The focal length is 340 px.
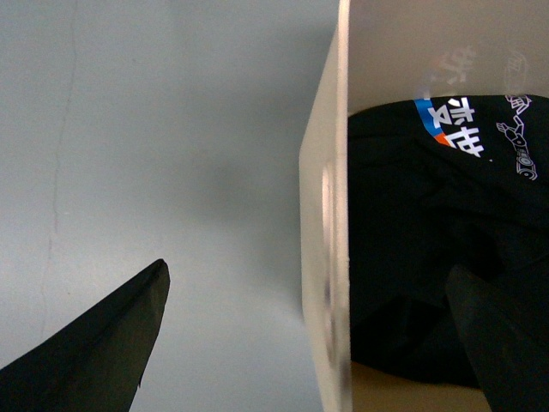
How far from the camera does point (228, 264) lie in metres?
0.325

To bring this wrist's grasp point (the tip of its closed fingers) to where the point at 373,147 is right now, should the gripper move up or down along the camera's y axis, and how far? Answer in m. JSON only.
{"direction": "up", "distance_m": 0.073}

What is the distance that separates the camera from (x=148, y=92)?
33.3 cm

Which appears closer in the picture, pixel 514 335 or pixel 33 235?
pixel 514 335

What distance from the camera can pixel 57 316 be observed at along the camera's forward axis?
12.39 inches

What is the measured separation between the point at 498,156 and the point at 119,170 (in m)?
0.346

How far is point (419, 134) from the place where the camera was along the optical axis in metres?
0.297

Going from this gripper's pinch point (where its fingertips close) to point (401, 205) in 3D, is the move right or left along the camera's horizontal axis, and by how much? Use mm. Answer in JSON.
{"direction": "right", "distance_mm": 98}

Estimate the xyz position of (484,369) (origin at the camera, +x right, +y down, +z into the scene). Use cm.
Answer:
(5.3, 4.0, 8.5)

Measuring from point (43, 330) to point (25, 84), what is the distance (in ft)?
0.772

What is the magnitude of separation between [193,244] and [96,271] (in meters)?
0.094

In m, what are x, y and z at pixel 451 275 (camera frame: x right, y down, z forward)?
(0.052, 0.019, 0.100)

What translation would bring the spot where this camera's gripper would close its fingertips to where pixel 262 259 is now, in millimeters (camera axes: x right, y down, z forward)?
(-22, 28, 224)

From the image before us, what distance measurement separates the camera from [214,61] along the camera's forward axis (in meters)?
0.336

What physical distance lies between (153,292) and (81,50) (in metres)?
0.342

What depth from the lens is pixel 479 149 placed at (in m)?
0.297

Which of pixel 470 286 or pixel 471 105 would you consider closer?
pixel 470 286

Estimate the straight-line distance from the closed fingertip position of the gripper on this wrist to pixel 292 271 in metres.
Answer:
0.229

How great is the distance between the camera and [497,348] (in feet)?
0.261

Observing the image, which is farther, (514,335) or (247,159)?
(247,159)

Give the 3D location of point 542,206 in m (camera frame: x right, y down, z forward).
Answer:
(0.228, -0.004, 0.287)

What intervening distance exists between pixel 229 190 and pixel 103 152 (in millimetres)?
127

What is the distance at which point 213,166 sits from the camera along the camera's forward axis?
0.329 metres

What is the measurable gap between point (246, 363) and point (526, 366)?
0.283m

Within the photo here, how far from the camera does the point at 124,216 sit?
0.324m
